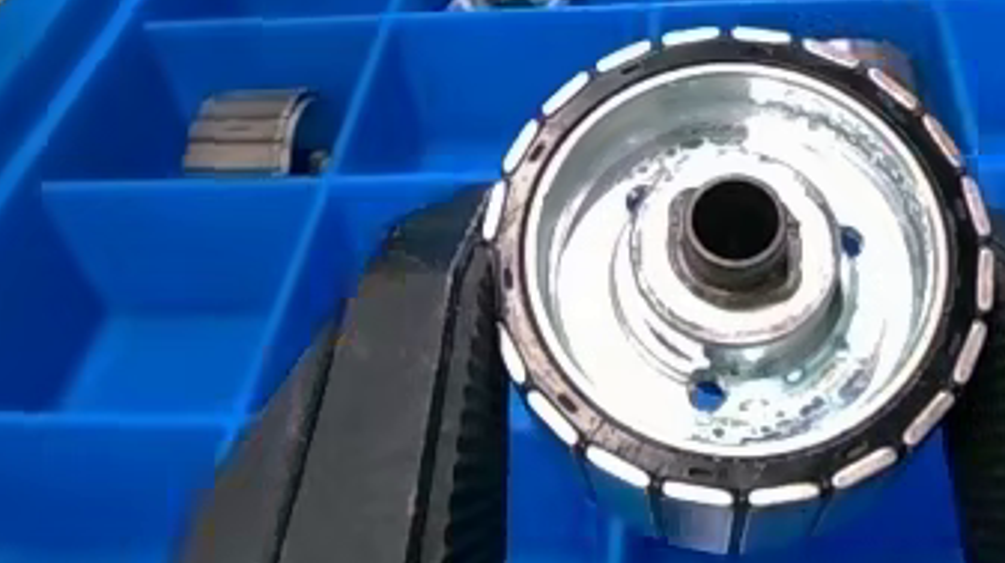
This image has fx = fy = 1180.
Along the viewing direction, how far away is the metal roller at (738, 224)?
86 mm

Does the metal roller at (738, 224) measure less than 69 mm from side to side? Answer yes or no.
yes

